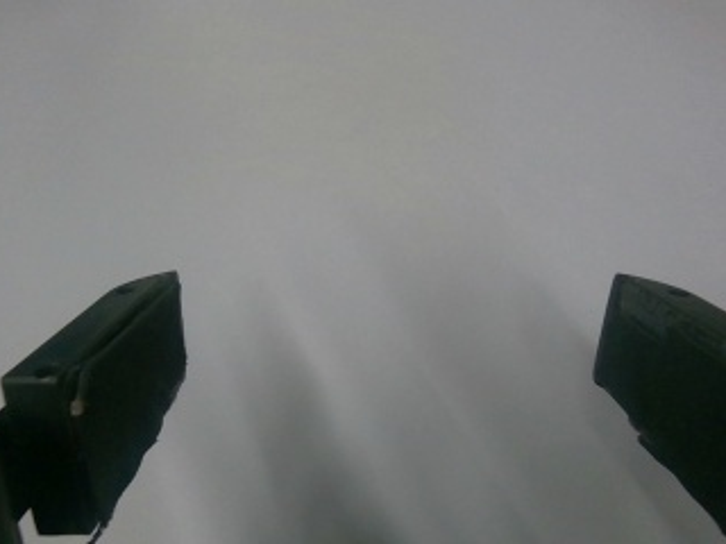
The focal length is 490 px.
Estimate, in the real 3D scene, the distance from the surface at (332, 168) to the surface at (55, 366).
approximately 14.8 cm
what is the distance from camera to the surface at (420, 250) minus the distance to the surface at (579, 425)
approximately 3.5 cm
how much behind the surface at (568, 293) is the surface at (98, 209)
approximately 2.7 cm
